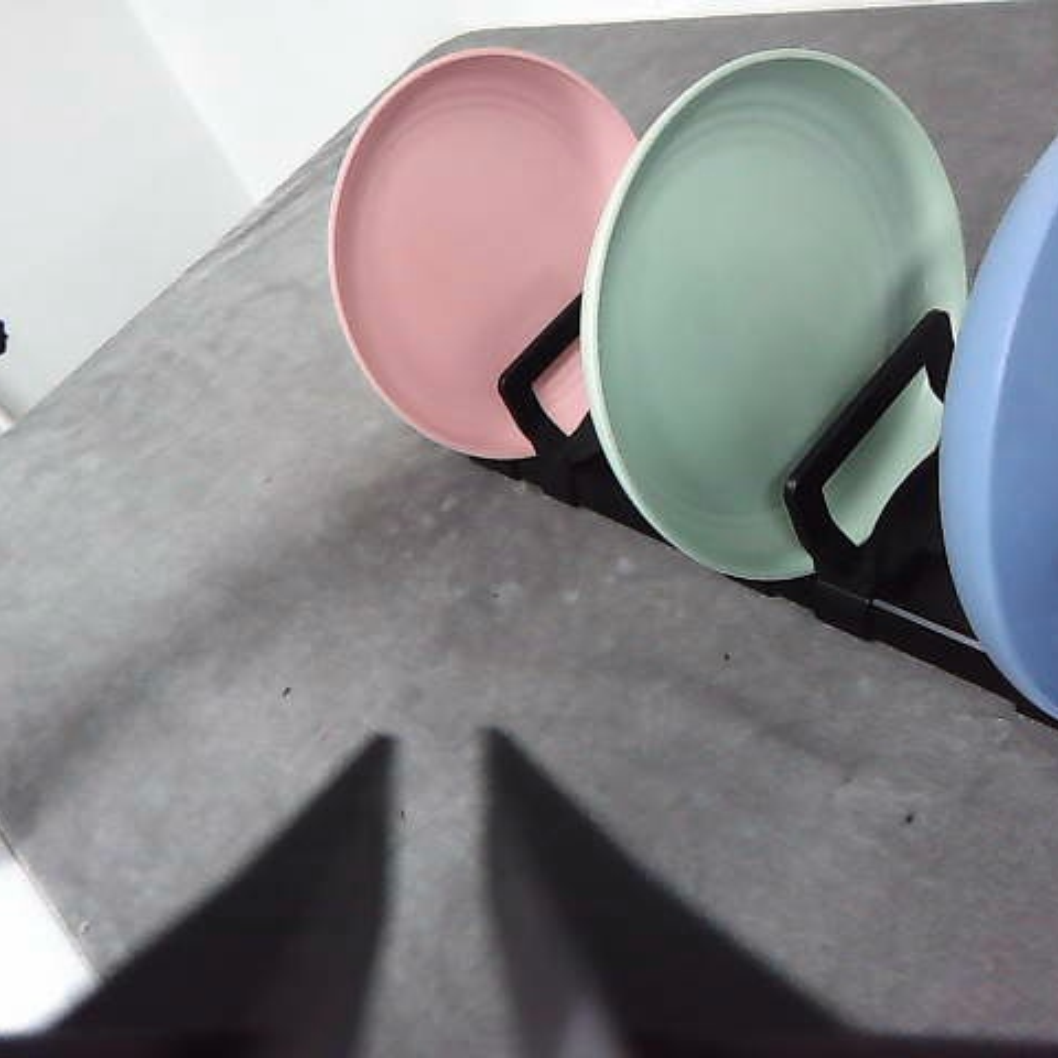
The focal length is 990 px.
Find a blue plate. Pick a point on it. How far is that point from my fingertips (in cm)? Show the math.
Where the fingertips would meet: at (442, 764), depth ≈ 12.3 cm
Blue plate: at (1030, 435), depth ≈ 27.5 cm
Ahead = object depth − fingertip depth = 27.5 − 12.3 = 15.2 cm
Right of the fingertips ≈ 16.3 cm
Down from the fingertips ≈ -5.5 cm
Total distance = √(ahead² + right² + down²) = √(15.2² + 16.3² + (-5.5)²) = 23.0 cm
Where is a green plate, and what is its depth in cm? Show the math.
Pixel: (776, 243)
Edges: (639, 506), (883, 84)
Span in pixels = √((883 − 639)² + (506 − 84)²) = 487 px
Physical span ≈ 19.0 cm
Distance from the camera = focal length × physical span ÷ span in pixels = 990 × 19.0 ÷ 487 = 38.6 cm
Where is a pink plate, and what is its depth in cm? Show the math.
Pixel: (477, 175)
Edges: (401, 415), (522, 53)
Span in pixels = √((522 − 401)² + (415 − 53)²) = 382 px
Physical span ≈ 18.8 cm
Distance from the camera = focal length × physical span ÷ span in pixels = 990 × 18.8 ÷ 382 = 48.7 cm
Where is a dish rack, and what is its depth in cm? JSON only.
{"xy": [884, 589], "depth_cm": 39.4}
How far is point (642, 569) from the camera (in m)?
0.475
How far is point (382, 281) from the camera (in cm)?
49.8
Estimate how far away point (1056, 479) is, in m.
0.298
